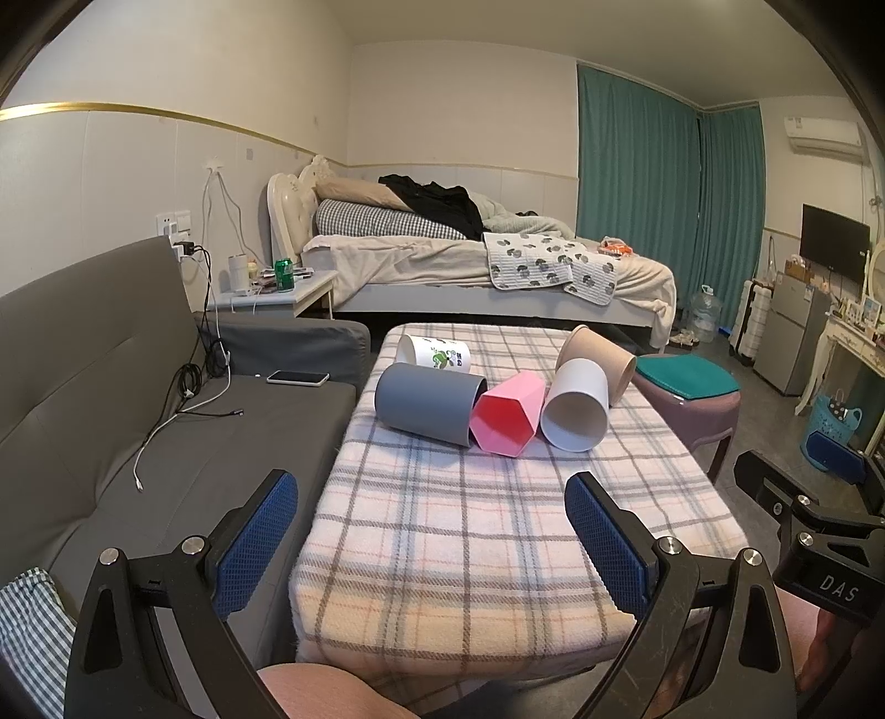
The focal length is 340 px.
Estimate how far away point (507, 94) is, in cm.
217.2
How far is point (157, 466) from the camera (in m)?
0.519
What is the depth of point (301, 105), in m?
1.467
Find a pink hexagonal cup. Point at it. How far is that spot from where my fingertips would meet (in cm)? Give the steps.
Where the fingertips would meet: pixel (428, 468), depth: about 13.1 cm
Pink hexagonal cup: pixel (505, 415), depth: about 30.7 cm
Forward = object depth - fingertip depth = 30.7 - 13.1 = 17.6 cm
Right of the fingertips: about 7.0 cm
Down from the fingertips: about -0.1 cm
Distance = sqrt(forward^2 + right^2 + down^2) = sqrt(17.6^2 + 7.0^2 + (-0.1)^2) = 18.9 cm
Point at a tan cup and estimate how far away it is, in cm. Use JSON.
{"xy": [588, 345], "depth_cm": 39.7}
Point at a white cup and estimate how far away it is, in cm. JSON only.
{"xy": [576, 408], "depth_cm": 31.5}
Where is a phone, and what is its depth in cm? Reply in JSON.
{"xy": [281, 378], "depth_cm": 85.9}
